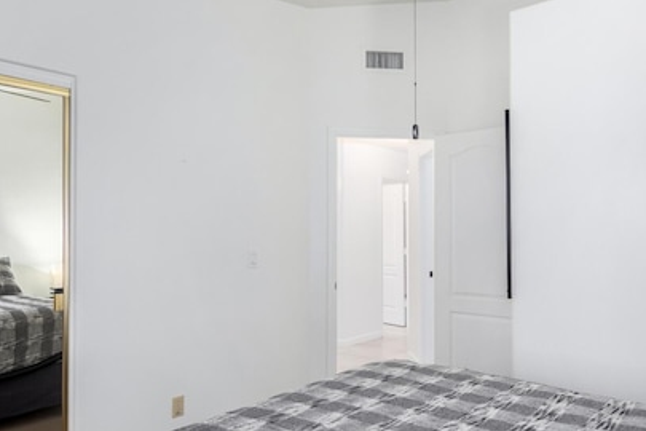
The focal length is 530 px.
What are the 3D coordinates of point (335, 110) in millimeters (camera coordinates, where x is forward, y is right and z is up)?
(3849, 103, 762)

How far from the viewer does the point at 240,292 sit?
3.53 metres

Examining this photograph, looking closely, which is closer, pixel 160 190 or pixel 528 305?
pixel 528 305

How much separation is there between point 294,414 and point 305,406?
0.08 m

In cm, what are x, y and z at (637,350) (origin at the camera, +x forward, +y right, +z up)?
(218, 138, -59)

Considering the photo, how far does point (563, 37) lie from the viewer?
2.45m

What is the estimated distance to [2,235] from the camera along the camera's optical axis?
2.76m

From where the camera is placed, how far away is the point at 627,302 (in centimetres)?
221

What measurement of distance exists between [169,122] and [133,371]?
1.44 metres

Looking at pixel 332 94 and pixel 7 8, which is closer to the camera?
pixel 7 8

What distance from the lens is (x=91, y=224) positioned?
298 cm

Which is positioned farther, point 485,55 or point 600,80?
point 485,55

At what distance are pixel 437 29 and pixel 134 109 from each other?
2139mm

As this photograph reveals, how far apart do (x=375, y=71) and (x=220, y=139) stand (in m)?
1.23

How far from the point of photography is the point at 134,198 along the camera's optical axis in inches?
123

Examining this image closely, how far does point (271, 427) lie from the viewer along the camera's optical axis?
1.58 meters

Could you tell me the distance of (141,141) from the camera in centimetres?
316

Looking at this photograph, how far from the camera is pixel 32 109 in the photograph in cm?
288

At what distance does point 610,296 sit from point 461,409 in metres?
1.07

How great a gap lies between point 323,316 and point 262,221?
2.70 ft

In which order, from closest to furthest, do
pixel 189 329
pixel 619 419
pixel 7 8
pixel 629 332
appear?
pixel 619 419
pixel 629 332
pixel 7 8
pixel 189 329

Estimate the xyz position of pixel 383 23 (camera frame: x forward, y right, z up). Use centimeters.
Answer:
(381, 45, 140)

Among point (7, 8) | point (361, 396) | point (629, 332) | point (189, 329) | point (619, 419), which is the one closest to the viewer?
point (619, 419)
